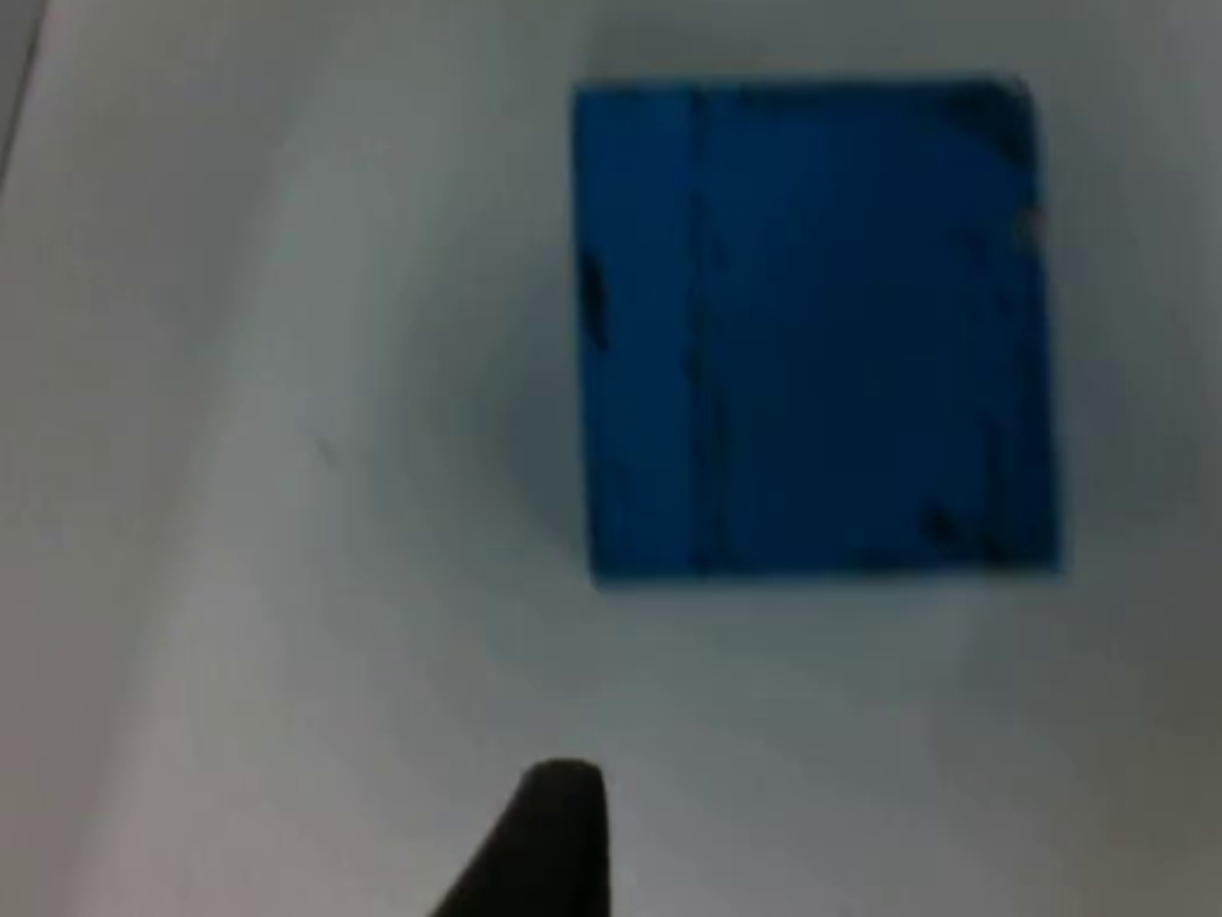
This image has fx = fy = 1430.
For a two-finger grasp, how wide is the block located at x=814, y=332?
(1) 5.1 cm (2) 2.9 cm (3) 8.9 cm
(1)
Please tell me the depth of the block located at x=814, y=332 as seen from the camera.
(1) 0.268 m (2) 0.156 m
(2)
